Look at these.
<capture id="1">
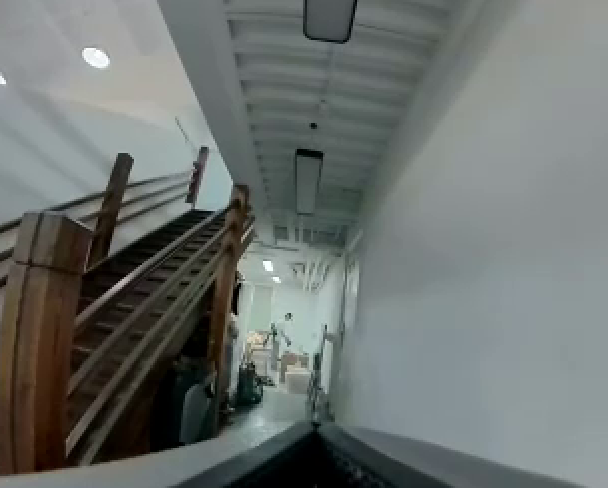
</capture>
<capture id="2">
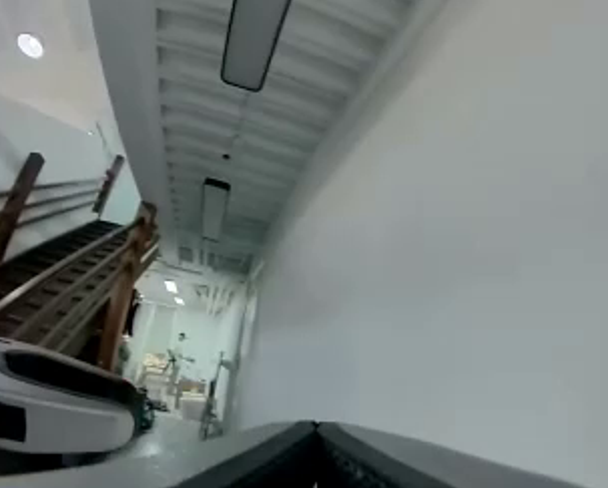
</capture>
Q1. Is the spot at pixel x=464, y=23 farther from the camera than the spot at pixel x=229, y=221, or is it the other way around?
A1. The spot at pixel x=229, y=221.

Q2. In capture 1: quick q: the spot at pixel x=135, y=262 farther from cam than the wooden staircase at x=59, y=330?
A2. Yes.

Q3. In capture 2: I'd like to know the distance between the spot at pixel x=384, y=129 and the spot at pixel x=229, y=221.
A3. Around 2.54 meters.

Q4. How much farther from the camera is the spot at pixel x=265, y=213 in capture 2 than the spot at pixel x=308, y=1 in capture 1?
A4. 2.13 meters.

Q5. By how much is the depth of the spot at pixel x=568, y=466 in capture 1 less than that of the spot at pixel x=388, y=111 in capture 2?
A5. 0.74 meters.

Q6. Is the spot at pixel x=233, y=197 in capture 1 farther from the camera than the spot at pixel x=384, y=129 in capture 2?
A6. Yes.

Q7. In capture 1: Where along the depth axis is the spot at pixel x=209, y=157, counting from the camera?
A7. Around 4.52 meters.

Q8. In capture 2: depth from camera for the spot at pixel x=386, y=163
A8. Around 1.00 meters.

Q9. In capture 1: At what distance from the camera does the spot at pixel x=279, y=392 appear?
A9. Around 3.68 meters.

